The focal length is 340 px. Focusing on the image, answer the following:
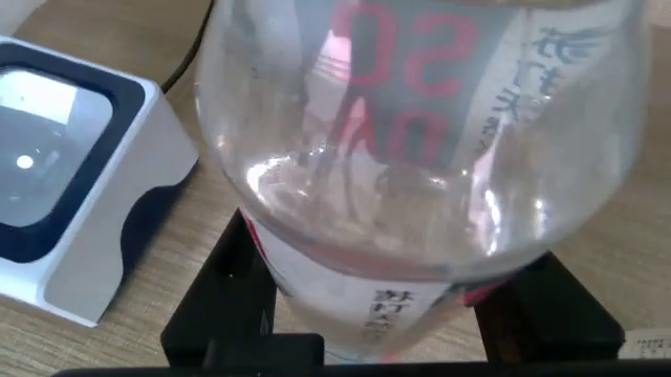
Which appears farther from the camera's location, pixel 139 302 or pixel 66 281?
pixel 139 302

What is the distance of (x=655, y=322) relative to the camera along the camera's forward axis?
20.6 cm

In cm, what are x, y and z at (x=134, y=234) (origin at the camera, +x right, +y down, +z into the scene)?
(-10.4, 2.4, 17.6)

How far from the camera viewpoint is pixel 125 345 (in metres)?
0.176

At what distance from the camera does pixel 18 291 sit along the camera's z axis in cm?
13.9

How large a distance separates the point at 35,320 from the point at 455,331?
0.739 feet

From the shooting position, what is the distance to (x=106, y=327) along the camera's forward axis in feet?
0.588

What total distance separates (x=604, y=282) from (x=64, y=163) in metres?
0.310

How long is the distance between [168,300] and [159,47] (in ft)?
0.678

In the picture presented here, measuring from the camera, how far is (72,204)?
0.147m

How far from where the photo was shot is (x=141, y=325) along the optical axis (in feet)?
0.595

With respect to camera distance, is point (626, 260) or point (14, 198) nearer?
point (14, 198)

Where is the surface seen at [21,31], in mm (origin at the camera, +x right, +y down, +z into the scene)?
(-248, -123, 268)

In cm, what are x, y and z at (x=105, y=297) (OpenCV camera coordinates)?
(-11.4, 5.5, 16.8)

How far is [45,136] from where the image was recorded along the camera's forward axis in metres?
0.163

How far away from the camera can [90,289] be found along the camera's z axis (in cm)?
15.9

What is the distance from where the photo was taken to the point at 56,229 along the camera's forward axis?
143 millimetres

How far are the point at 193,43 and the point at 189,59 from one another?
0.021 m

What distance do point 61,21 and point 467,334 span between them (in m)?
0.383

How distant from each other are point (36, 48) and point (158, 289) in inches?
5.71
